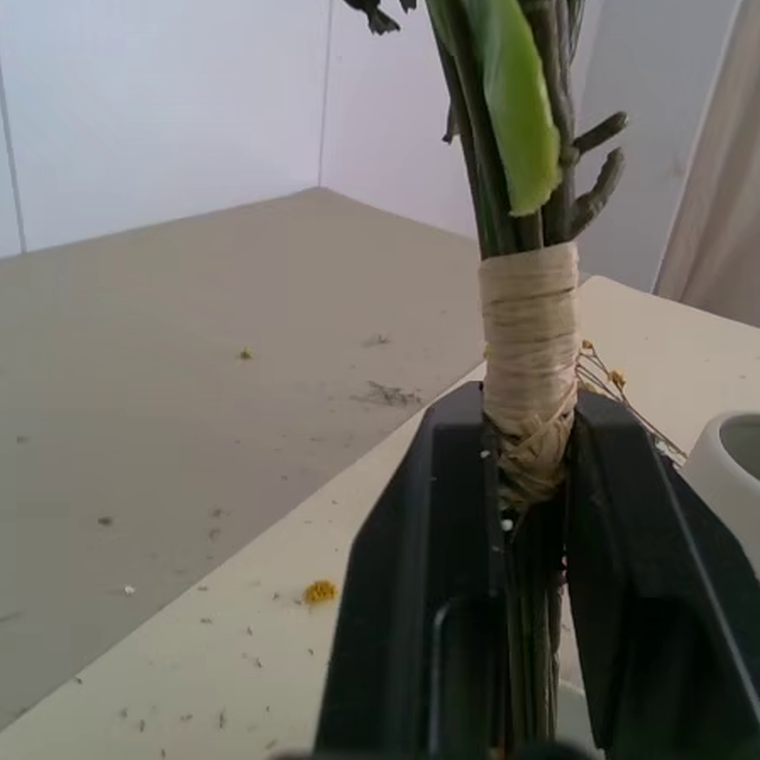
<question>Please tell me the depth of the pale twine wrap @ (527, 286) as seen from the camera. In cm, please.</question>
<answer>7.2 cm.</answer>
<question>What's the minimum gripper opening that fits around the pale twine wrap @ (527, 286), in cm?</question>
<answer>1.0 cm.</answer>
